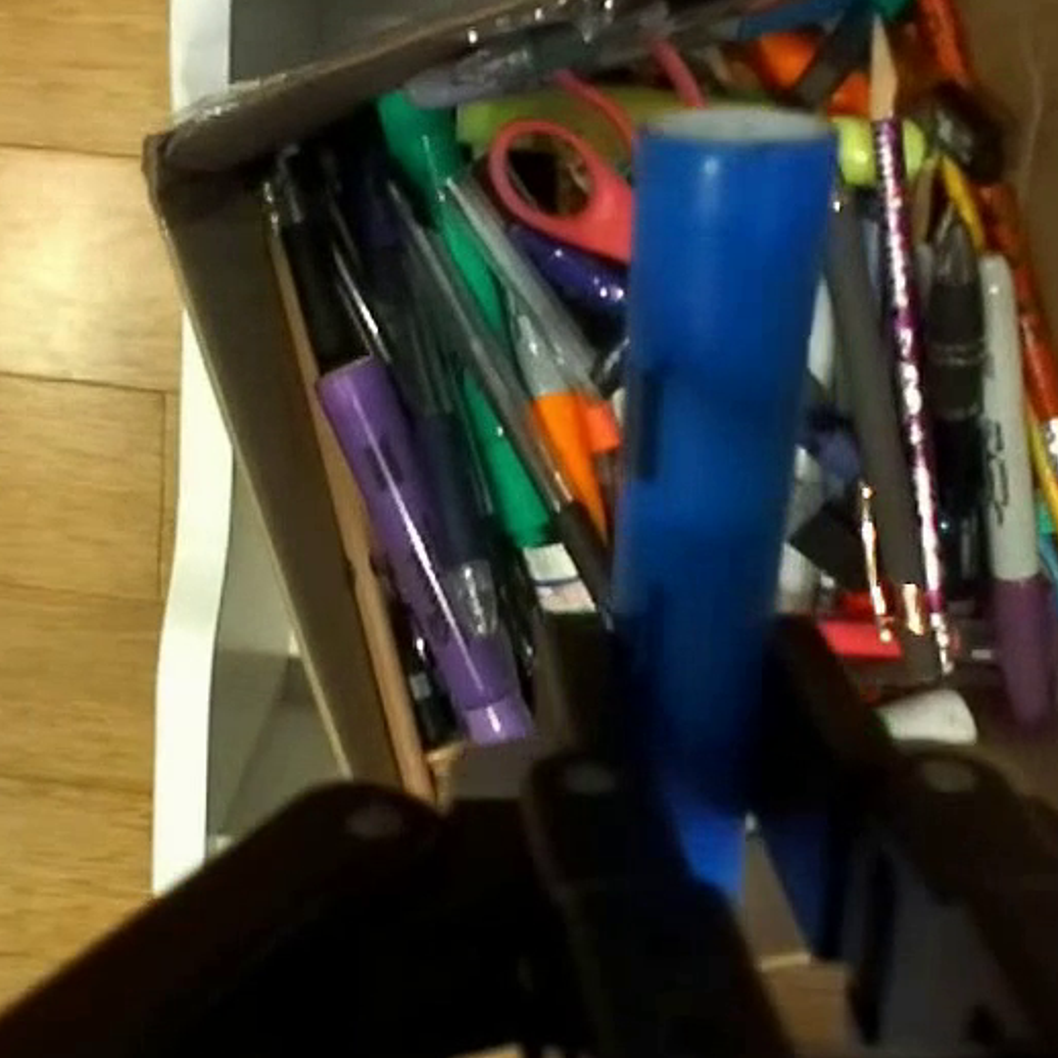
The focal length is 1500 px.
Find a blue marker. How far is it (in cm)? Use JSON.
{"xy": [734, 162], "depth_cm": 12.9}
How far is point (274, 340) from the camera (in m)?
0.365
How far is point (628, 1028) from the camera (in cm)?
9.0
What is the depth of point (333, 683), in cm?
36.3
